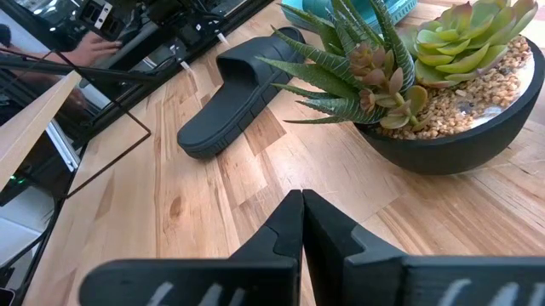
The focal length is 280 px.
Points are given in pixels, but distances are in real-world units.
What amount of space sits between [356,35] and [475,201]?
0.124m

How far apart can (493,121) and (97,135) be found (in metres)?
0.776

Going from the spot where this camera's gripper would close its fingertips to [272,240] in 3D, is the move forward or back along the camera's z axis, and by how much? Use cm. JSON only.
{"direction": "back", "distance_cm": 4.4}

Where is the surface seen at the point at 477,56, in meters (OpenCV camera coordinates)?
(0.103, -0.050, 0.141)

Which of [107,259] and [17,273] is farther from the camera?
[17,273]

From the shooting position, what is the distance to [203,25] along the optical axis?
0.644 m

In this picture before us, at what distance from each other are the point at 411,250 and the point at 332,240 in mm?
129

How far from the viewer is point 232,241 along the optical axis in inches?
9.60

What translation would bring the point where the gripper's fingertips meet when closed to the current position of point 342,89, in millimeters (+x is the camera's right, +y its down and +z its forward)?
(28, -56, 52)

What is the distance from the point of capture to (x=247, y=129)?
34.6 centimetres

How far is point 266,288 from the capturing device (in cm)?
3.5

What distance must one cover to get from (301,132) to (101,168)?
42.5 cm

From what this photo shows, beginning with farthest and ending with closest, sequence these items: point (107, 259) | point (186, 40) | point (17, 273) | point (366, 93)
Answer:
point (186, 40), point (17, 273), point (107, 259), point (366, 93)

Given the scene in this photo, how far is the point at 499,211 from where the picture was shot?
6.20 inches

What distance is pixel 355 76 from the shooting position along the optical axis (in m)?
0.147

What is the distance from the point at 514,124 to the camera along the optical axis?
0.138 metres

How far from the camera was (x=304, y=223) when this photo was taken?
83 mm

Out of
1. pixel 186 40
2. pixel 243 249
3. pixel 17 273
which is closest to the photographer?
pixel 243 249

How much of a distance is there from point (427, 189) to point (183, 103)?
44.6cm

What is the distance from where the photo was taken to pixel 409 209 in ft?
0.603

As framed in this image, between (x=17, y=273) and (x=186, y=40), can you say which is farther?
(x=186, y=40)

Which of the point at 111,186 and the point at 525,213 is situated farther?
the point at 111,186

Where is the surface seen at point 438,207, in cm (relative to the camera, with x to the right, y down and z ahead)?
(10.3, 3.5, 17.5)

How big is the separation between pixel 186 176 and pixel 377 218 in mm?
244

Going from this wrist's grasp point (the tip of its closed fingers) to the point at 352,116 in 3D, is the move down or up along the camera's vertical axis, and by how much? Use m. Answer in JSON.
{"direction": "up", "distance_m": 0.040}

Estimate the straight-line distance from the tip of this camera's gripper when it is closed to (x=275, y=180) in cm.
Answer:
15.6

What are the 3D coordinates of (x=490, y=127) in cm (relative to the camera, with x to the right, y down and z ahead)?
(10.4, -1.3, 13.3)
